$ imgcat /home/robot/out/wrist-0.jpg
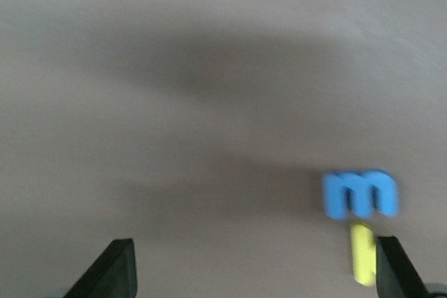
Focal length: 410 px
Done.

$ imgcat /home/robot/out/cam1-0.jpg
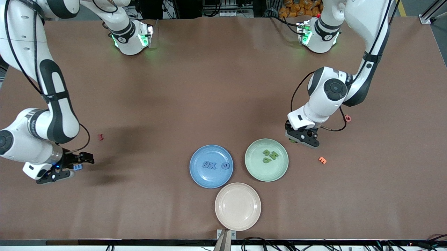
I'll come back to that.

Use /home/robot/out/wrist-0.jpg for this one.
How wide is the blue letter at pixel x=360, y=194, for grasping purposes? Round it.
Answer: 1 inch
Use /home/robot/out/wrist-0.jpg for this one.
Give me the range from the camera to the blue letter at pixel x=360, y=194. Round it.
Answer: 8 inches
